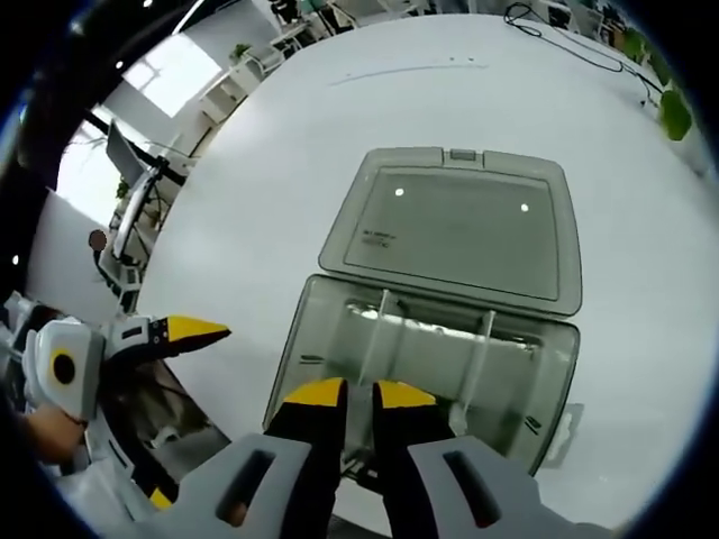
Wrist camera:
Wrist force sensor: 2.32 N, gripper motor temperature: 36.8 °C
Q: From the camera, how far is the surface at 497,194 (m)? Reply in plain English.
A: The depth is 0.140 m.
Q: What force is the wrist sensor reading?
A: The wrist sensor is reading 2.32 N.
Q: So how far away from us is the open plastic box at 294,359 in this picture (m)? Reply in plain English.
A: Close to 0.143 m.
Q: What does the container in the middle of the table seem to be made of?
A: It seems to be made of see-through, greyish plastic.
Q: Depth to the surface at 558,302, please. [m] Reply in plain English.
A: Its depth is about 0.096 m.
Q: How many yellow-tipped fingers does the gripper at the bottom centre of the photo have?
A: Two.
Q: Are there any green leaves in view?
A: Yes, at the right edge.
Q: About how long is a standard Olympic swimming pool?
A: 50 metres.
